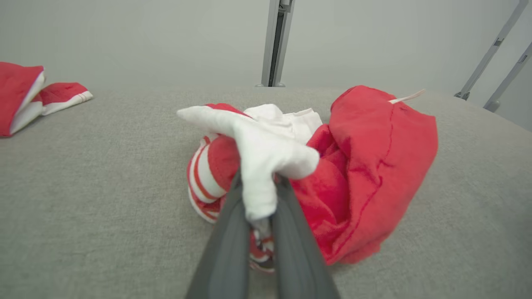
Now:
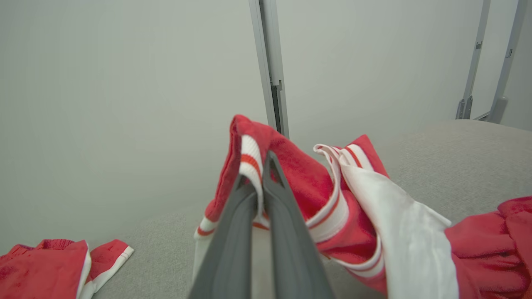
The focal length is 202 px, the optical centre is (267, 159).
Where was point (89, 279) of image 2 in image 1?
[39, 98]
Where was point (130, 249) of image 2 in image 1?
[89, 94]
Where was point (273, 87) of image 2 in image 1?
[281, 6]
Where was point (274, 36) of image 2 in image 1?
out of view
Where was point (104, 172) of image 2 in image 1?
[80, 40]
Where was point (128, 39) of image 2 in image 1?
out of view
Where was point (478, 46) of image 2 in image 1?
[497, 43]
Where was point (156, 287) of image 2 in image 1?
[105, 121]
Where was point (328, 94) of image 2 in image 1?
[336, 34]
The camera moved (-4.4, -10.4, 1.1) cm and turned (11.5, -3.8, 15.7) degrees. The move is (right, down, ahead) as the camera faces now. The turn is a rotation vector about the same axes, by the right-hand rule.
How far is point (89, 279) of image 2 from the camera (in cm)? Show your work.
In image 1: (39, 98)
Lens distortion: too large to triangulate
Depth ≈ 24.8 cm
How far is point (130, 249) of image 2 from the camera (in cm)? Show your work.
In image 1: (89, 94)
Lens distortion: too large to triangulate
Depth ≈ 30.3 cm
